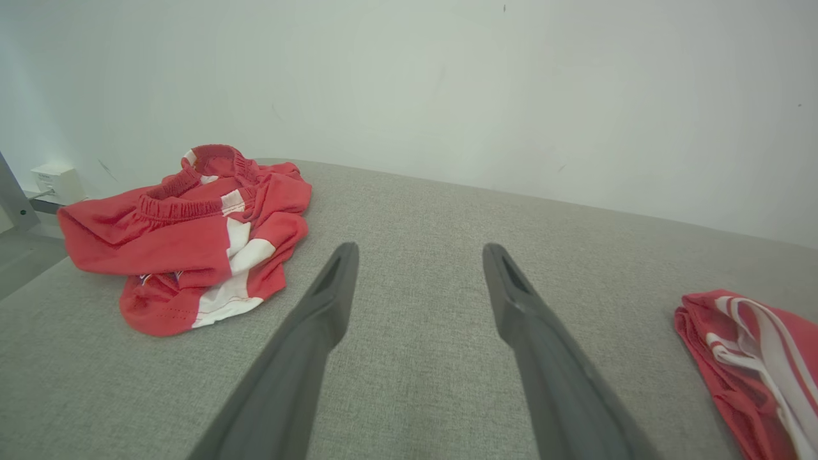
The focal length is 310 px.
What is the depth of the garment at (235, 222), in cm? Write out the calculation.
Actual span ≈ 17.5 cm
Edges: (121, 274), (311, 188)
Apparent span = √((311 - 121)² + (274 - 188)²) = 209 px
Distance = focal length · actual span / apparent span = 310 · 17.5 / 209 = 26.0 cm
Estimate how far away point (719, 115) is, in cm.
52.3
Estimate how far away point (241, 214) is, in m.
0.276
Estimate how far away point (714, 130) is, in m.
0.536
